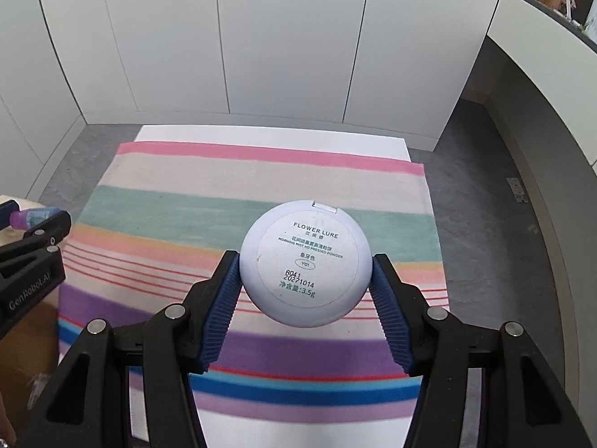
**Question:** What's the actual width across the round white powder compact near (305, 262) in millimeters?
**Answer:** 54

**Question:** Let me know the depth of the white table near (266, 135). Report lengths in millimeters.
**Answer:** 509

